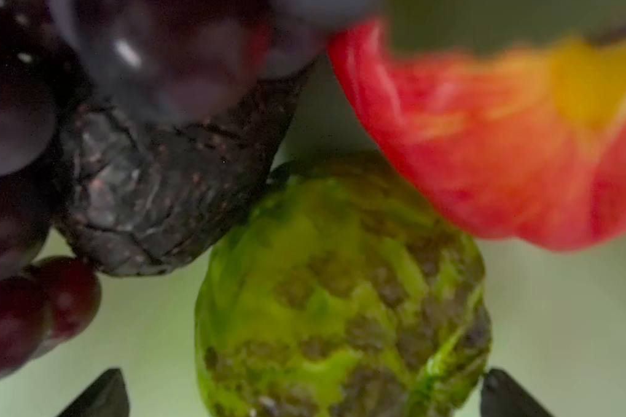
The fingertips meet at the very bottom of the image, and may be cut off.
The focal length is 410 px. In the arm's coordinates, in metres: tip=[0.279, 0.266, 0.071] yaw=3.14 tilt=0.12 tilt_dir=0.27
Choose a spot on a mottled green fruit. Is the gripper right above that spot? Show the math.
Mottled green fruit: pixel (346, 324)
Where the gripper would land: (295, 393)
Offset right in the picture ≈ 0.010 m
Offset up in the picture ≈ 0.023 m
Picture right, in the arm's axes = (cos(yaw), sin(yaw)) = (cos(3.14), sin(3.14)) = (-1.000, 0.002)
Picture up, in the arm's axes = (-sin(yaw), cos(yaw)) = (-0.002, -1.000)
Move = offset right * picture right + offset up * picture up = 0.010 * (-1.000, 0.002) + 0.023 * (-0.002, -1.000) = (-0.010, -0.023) m
Target = tip + move = (0.279, 0.266) + (-0.010, -0.023) = (0.269, 0.243) m
Length of the move = sqrt((-0.010)^2 + (-0.023)^2) = 0.025 m
Lined up (within 0.02 m)? 0.025 >= 0.02, so no
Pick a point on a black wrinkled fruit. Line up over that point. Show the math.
Black wrinkled fruit: pixel (158, 186)
Where the gripper would land: (295, 393)
Offset right in the picture ≈ -0.024 m
Offset up in the picture ≈ 0.050 m
Picture right, in the arm's axes = (cos(yaw), sin(yaw)) = (cos(3.14), sin(3.14)) = (-1.000, 0.002)
Picture up, in the arm's axes = (-sin(yaw), cos(yaw)) = (-0.002, -1.000)
Move = offset right * picture right + offset up * picture up = -0.024 * (-1.000, 0.002) + 0.050 * (-0.002, -1.000) = (0.024, -0.050) m
Target = tip + move = (0.279, 0.266) + (0.024, -0.050) = (0.303, 0.216) m
Length of the move = sqrt(0.024^2 + (-0.050)^2) = 0.055 m
Lined up before the move (within 0.02 m)? 0.055 >= 0.02, so no
